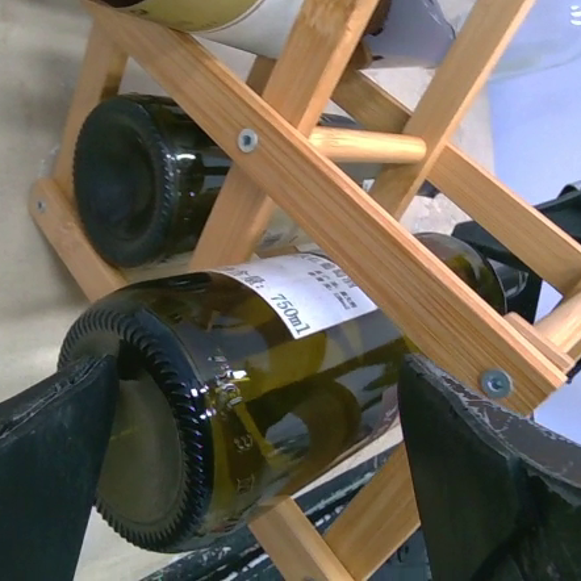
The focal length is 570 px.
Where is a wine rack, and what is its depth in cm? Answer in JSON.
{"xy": [259, 113], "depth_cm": 17.8}
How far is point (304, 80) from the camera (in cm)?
17.2
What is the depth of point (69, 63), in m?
0.303
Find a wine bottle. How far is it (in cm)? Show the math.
Pixel: (255, 347)
Opposite edges: (216, 270), (272, 496)
Span in the image = √((272 - 216)² + (496 - 270)²) = 233 px
Physical span ≈ 6.4 cm
Distance = focal length · physical span / span in the image = 570 · 6.4 / 233 = 15.7 cm
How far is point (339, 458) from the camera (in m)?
0.171
